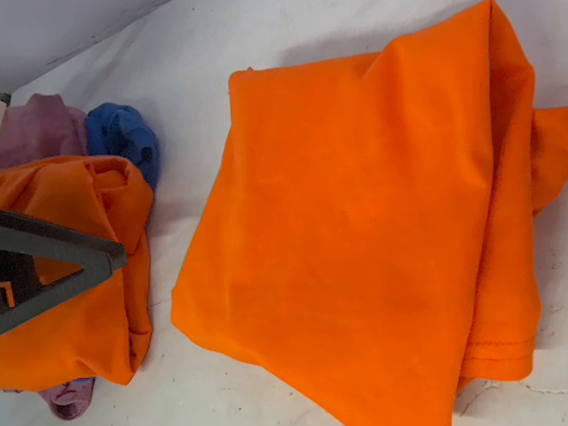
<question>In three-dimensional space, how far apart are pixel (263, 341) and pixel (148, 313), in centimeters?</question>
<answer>About 19.5 cm, straight-line.</answer>
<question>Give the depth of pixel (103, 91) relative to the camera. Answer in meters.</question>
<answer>Somewhere near 0.568 m.</answer>
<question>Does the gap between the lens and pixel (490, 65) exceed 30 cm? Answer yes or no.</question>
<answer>no</answer>
